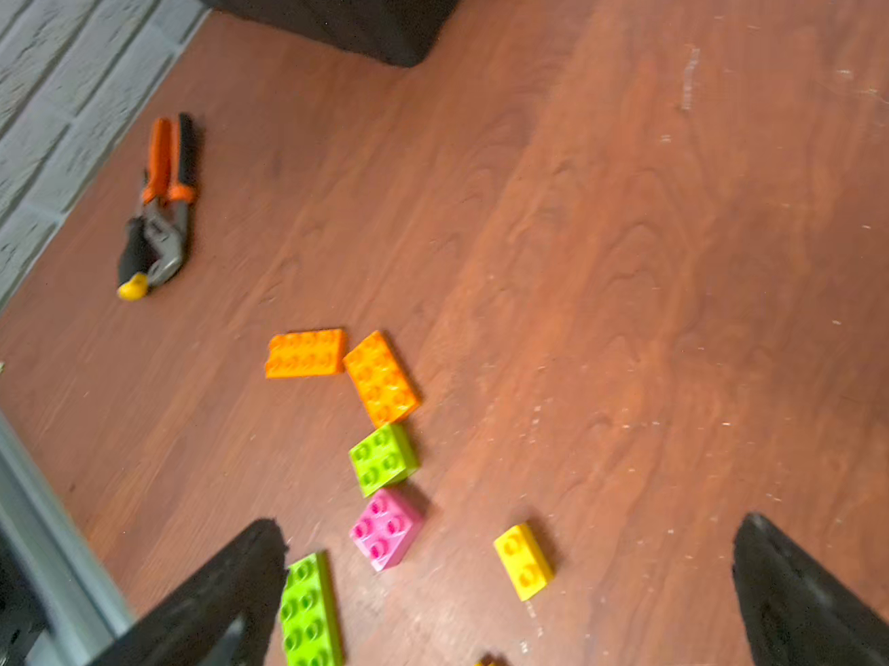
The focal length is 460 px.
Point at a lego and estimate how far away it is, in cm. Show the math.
Location: (386, 527)
Edges: (362, 514), (410, 545)
Size in the image = sqrt((410 - 362)**2 + (545 - 514)**2) = 57 px
Real size ~ 3.8 cm
Depth = focal length * real size / size in the image = 460 * 3.8 / 57 = 30.7 cm
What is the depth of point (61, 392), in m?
0.452
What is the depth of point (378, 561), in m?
0.282
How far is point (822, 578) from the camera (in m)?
0.073
